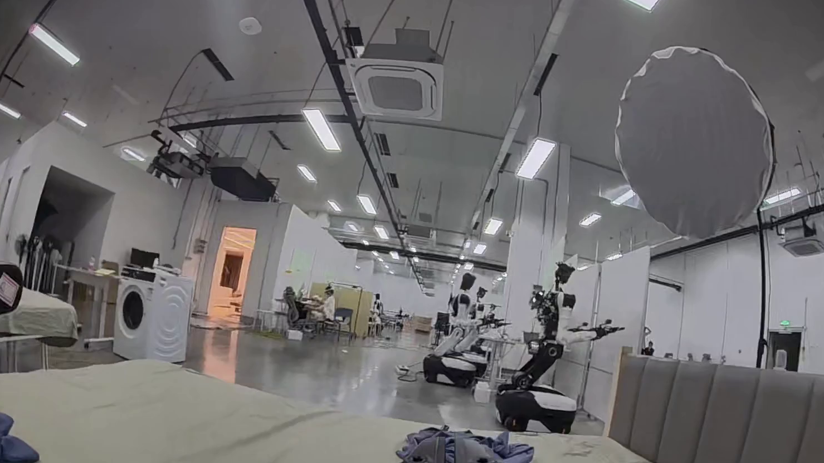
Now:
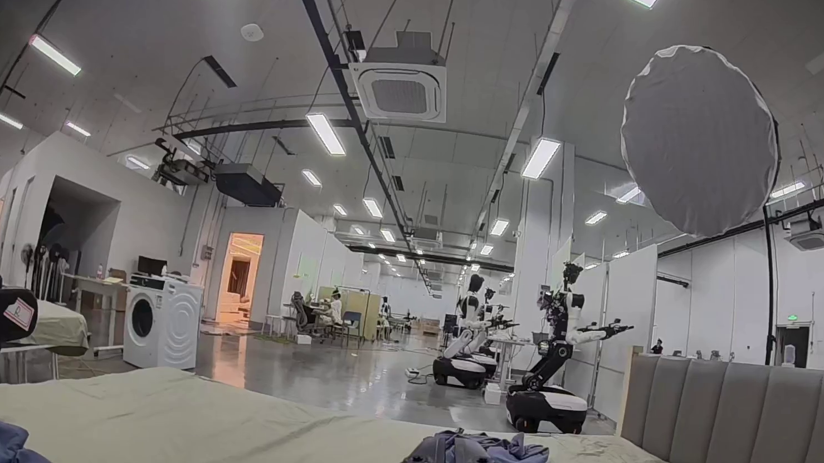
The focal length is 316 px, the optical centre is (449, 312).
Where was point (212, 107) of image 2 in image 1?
[209, 99]
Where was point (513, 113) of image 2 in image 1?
[509, 112]
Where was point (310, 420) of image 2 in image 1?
[295, 415]
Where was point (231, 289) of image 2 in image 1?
[223, 283]
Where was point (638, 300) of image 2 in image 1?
[630, 302]
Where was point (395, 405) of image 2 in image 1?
[385, 402]
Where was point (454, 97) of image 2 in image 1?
[451, 95]
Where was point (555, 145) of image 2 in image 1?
[551, 146]
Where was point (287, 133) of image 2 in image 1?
[283, 128]
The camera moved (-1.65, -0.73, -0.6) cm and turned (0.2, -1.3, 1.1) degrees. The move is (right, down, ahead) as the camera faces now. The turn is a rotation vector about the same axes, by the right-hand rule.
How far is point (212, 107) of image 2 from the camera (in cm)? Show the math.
Match in image 1: (209, 99)
Lens distortion: too large to triangulate
Depth ~ 504.2 cm
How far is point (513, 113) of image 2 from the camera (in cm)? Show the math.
Match in image 1: (509, 112)
Lens distortion: too large to triangulate
Depth ~ 546.5 cm
